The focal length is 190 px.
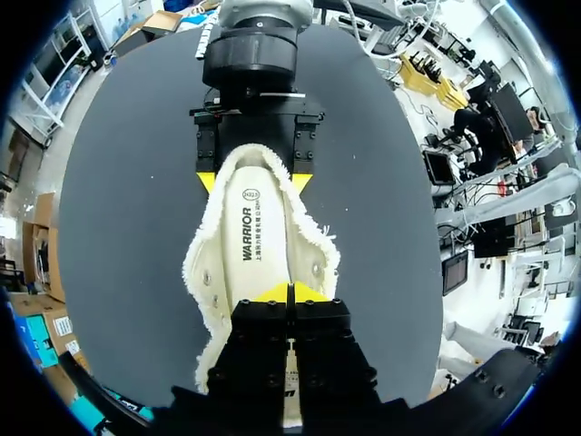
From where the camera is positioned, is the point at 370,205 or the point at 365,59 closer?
the point at 370,205

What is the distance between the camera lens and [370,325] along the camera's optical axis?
0.202m

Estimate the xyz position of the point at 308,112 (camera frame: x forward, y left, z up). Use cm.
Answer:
(15.8, -1.4, 9.2)

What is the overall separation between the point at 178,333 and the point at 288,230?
0.184 metres

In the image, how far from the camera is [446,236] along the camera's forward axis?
0.867 metres

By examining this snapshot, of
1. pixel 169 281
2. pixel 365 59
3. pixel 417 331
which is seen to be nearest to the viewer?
pixel 169 281

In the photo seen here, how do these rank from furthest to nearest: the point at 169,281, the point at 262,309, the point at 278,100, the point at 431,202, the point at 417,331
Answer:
the point at 431,202 > the point at 417,331 > the point at 169,281 > the point at 278,100 > the point at 262,309

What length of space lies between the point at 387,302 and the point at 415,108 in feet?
6.456

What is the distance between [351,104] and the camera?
26.3 cm

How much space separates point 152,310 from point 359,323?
0.256m

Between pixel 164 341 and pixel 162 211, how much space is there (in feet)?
0.544

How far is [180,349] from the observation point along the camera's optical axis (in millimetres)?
160

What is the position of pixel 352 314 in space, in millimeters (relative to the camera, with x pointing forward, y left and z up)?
(202, -73, -123)

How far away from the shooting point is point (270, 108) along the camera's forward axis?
154mm

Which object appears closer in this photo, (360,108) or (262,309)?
(262,309)

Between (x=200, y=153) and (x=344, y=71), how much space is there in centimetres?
30.4

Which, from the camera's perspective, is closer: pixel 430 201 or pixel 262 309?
pixel 262 309

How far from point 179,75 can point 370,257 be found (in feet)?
1.387

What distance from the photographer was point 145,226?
0.183 meters

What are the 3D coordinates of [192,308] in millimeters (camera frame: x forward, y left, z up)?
(176, 112, -107)

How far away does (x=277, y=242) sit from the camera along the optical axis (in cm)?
18.4

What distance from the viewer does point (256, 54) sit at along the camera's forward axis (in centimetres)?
8.5

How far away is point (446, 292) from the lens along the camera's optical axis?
2.235ft
